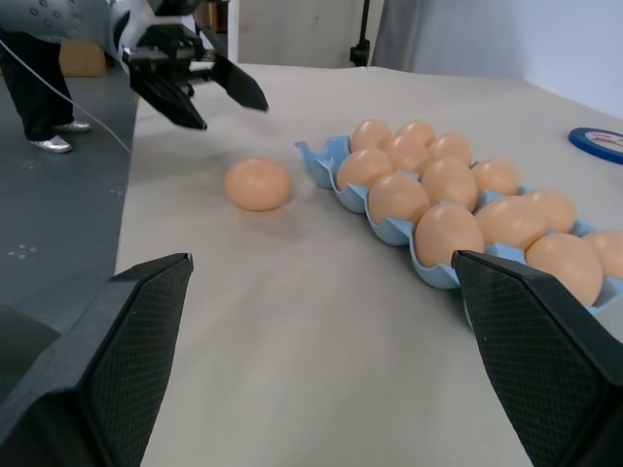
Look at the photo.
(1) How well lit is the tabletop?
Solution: Evenly lit, with soft shadows.
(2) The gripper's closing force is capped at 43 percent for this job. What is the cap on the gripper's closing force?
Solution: The closing force is capped at 43 percent.
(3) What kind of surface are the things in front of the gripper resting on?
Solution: A smooth, pale tabletop.
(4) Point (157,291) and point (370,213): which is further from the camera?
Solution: Looking at point (157,291) and point (370,213), the one further back is point (370,213).
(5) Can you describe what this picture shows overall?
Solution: A pale table holds a light blue tray filled with brown eggs, with one more egg sitting by itself to the left of the tray. Dark gripper fingers frame the bottom corners, and another robot arm with a black gripper reaches in at the top left. A roll of blue tape lies at the right, and a person's legs and shoes are visible in the background.
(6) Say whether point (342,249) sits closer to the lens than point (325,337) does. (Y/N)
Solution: N
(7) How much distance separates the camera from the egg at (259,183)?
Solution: The egg at (259,183) is at a depth of 11.1 inches.
